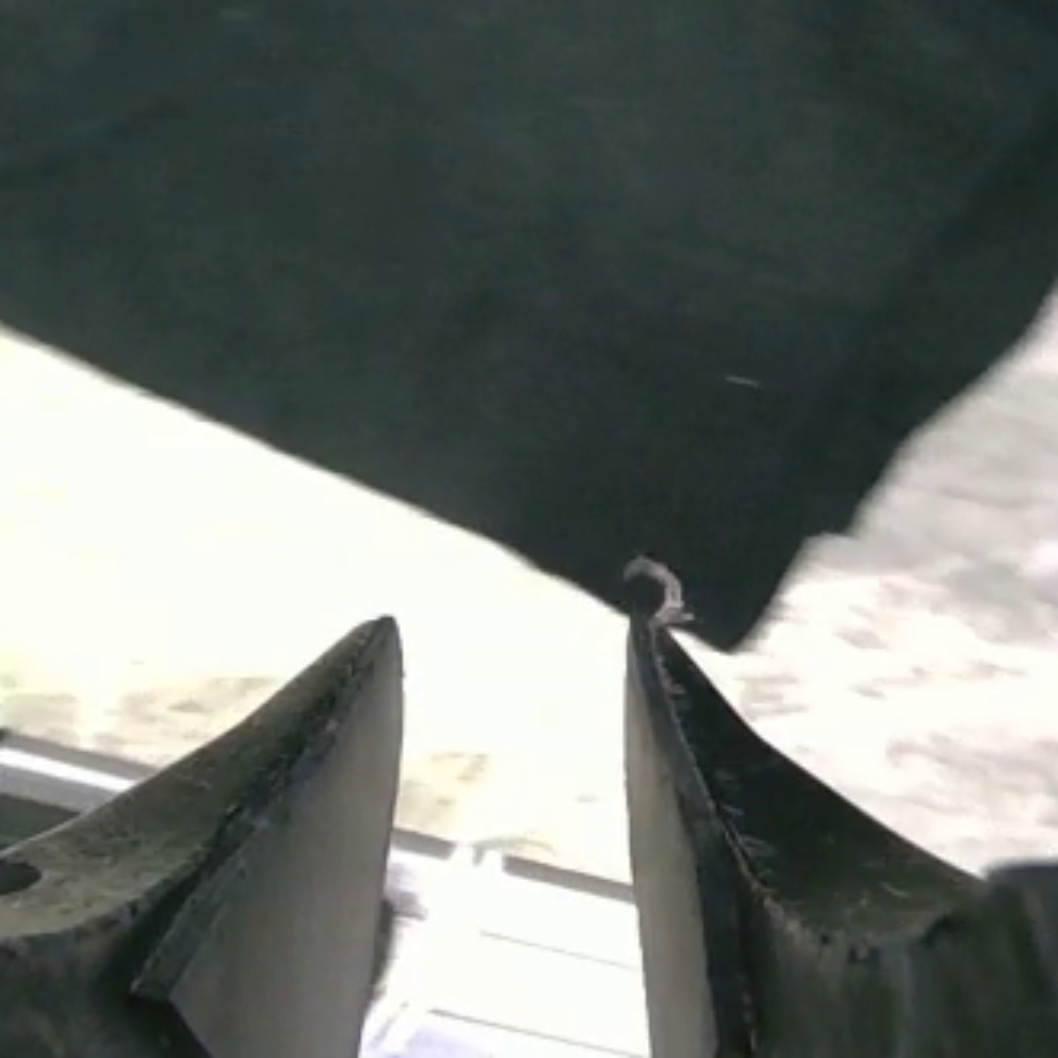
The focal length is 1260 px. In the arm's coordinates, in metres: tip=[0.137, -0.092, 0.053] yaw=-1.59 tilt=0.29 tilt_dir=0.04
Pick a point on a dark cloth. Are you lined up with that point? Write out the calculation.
Dark cloth: at (560, 129)
Where the gripper would land: (520, 514)
Offset right in the image ≈ 0.006 m
Offset up in the image ≈ 0.049 m
Image right, in the arm's axes = (cos(yaw), sin(yaw)) = (cos(-1.59), sin(-1.59)) = (-0.019, -1.000)
Image up, in the arm's axes = (-sin(yaw), cos(yaw)) = (1.000, -0.019)
Move = offset right · image right + offset up · image up = 0.006 · (-0.019, -1.000) + 0.049 · (1.000, -0.019) = (0.049, -0.007) m
Target = tip + move = (0.137, -0.092) + (0.049, -0.007) = (0.186, -0.099) m
Length of the move = √(0.049² + (-0.007)²) = 0.049 m
Lined up (within 0.02 m)? 0.049 ≥ 0.02, so no
